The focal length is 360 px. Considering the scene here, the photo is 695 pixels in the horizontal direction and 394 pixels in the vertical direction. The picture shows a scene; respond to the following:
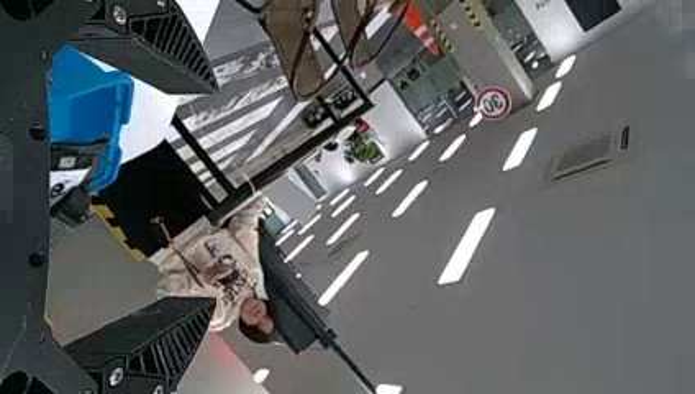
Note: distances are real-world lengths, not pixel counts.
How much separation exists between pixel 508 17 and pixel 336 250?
7.386m

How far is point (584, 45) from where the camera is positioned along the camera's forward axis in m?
8.533

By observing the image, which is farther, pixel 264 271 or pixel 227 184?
pixel 264 271

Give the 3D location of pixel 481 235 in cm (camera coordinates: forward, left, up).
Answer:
(390.7, -146.8, -44.0)

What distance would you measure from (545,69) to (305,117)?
6.418 metres

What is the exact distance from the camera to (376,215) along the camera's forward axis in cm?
729.6

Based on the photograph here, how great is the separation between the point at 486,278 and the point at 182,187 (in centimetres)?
265.2

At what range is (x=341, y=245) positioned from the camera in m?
6.879

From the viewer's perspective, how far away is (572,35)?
8.559m

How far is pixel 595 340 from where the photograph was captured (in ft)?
6.599

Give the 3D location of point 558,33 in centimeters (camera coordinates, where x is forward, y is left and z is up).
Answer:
(868.5, -519.4, 400.6)

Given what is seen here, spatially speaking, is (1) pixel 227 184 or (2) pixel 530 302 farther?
(2) pixel 530 302

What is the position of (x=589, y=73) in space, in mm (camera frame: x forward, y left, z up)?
(6511, -4472, 2274)

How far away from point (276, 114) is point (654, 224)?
469.3cm

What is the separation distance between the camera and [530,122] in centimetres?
633.2

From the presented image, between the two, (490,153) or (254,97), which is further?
(490,153)

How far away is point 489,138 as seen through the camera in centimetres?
709.8

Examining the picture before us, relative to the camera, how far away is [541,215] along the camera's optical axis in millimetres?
3479

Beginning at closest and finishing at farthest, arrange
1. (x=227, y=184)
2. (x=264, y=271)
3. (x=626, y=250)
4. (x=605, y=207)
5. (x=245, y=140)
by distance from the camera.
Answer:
(x=227, y=184), (x=264, y=271), (x=626, y=250), (x=605, y=207), (x=245, y=140)

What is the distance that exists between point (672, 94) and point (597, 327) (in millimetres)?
3282

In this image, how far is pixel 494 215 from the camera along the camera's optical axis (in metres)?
4.118

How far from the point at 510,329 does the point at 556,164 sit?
2.392m

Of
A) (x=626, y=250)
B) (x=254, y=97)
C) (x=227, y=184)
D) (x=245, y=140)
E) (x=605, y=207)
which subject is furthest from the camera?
(x=245, y=140)
